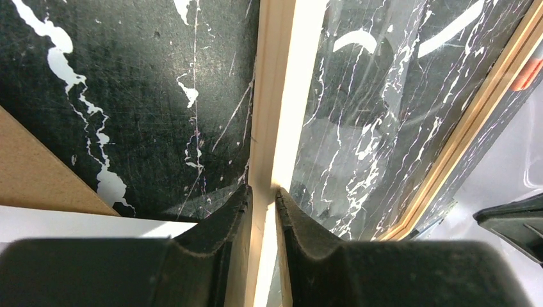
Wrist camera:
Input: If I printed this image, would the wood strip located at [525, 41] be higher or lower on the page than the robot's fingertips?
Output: higher
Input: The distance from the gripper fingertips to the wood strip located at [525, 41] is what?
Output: 352 mm
